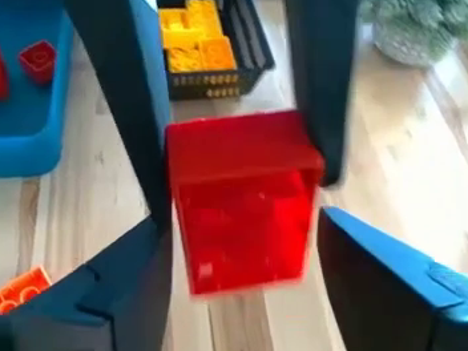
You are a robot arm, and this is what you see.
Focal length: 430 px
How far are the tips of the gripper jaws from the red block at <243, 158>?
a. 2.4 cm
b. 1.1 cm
a

